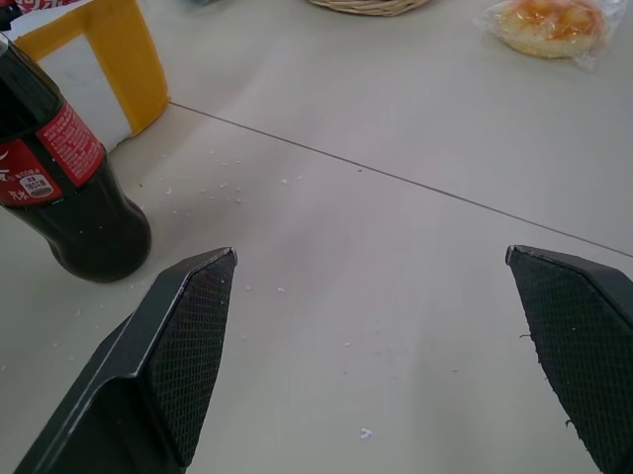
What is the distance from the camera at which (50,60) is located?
0.808ft

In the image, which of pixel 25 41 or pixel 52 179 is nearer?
pixel 52 179

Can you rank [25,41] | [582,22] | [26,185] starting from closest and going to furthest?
[26,185], [25,41], [582,22]

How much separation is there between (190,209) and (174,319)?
22.4 centimetres

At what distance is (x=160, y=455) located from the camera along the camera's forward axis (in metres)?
0.064

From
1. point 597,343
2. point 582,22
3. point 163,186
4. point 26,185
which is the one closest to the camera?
point 597,343

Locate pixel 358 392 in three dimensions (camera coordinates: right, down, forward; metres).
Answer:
(0.023, 0.079, 0.196)

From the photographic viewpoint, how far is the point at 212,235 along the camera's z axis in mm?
263

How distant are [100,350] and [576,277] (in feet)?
0.281

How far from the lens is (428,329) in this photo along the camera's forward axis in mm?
213

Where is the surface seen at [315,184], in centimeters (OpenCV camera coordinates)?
(0.2, -3.9, 28.9)

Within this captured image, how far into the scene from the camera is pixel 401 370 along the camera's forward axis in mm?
201

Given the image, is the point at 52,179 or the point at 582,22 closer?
the point at 52,179

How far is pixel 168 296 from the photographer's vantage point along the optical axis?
2.71 inches

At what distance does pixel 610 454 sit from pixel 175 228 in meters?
0.252

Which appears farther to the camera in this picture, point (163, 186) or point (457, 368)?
point (163, 186)

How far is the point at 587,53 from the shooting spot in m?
0.383

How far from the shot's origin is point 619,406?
0.213ft

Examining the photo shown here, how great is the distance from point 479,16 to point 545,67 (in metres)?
0.110

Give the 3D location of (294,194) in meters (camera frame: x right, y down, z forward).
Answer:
(-0.013, -0.031, 0.284)

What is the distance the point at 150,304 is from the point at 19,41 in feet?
0.833

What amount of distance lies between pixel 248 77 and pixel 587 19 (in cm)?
34.2

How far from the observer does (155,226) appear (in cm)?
26.9
